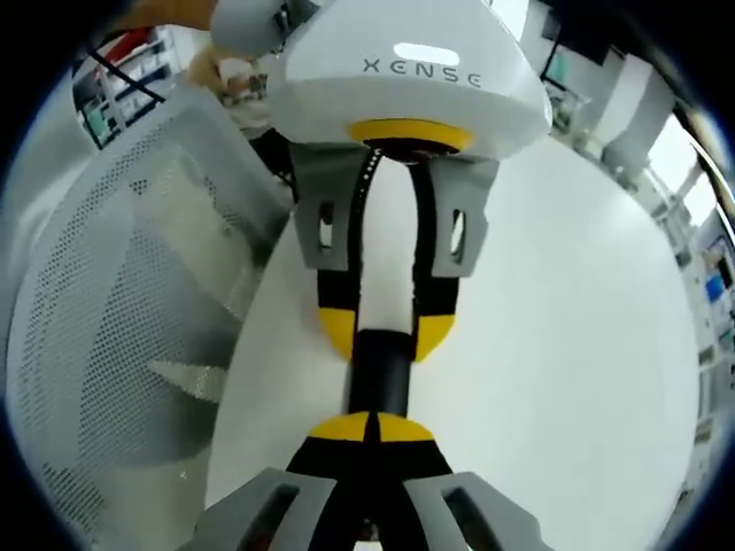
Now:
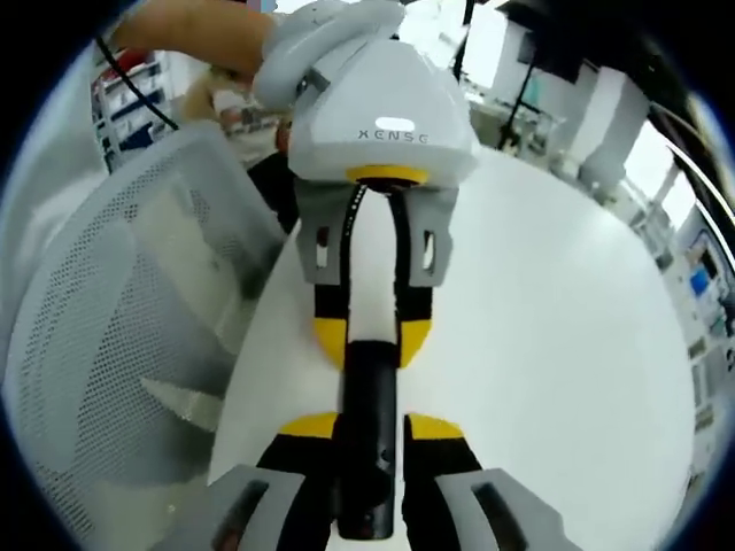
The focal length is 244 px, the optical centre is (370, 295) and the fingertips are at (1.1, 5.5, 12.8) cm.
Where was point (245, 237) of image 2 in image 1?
[246, 206]
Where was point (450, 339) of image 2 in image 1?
[472, 334]
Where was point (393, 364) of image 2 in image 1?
[408, 356]
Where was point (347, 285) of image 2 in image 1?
[357, 268]
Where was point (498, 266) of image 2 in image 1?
[527, 254]
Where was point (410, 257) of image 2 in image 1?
[435, 241]
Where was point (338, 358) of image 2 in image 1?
[345, 348]
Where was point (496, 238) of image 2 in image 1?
[524, 221]
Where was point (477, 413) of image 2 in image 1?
[489, 417]
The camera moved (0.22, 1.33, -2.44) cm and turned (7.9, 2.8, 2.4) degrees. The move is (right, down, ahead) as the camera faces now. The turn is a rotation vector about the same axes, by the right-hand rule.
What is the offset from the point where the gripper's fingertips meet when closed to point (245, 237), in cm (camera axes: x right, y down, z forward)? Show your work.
In image 1: (246, 206)
Lens distortion: too large to triangulate
Estimated depth ≈ 21.6 cm
Right of the camera ≈ -12.5 cm
Down from the camera ≈ -5.9 cm
Offset = (right, down, depth) - fingertips = (-12.5, -5.9, 21.6) - (1.1, 5.5, 12.8) = (-13.6, -11.4, 8.8) cm
Between the fingers? no
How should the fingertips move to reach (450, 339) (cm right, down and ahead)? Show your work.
In image 1: (472, 334)
Lens distortion: small
With the camera's turn undone = (472, 334) rotated by (-7.9, -2.8, -2.4) degrees = (463, 364)
Shift in y = 364 - 339 = 25 px
Pixels from centre = 364 - 295 = 69 px
Depth = (focal length · move down - pixels from centre · move ahead) / shift = (244 · 1.33 - 69 · (-2.44)) / 25 = (324.52 - (-168.36)) / 25 = 492.88 / 25 = 19.7 cm
Right of the camera ≈ 6.8 cm
Down from the camera ≈ 3.7 cm
Offset = (right, down, depth) - fingertips = (6.8, 3.7, 19.7) - (1.1, 5.5, 12.8) = (5.7, -1.8, 6.9) cm
Between the fingers? no
